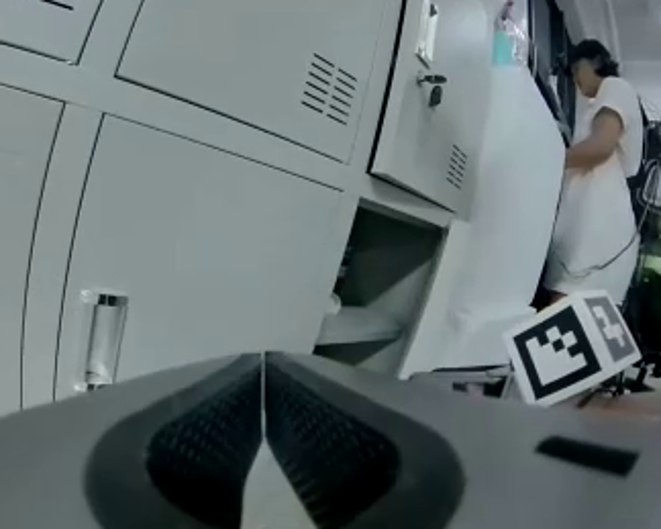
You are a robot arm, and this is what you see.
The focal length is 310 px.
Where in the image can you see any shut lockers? [198, 92]
